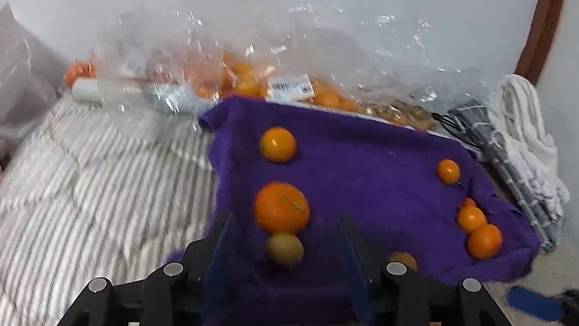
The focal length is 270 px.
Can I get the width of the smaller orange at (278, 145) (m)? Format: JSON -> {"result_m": 0.035}
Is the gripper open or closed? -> It's open.
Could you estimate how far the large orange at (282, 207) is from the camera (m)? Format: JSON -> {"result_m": 0.179}
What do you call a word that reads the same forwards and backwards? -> A word that reads the same in both directions is called a palindrome.
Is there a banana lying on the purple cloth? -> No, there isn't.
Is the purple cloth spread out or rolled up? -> The purple cloth is spread out, with fruit lying on it.
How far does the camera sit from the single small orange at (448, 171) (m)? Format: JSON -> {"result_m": 0.291}
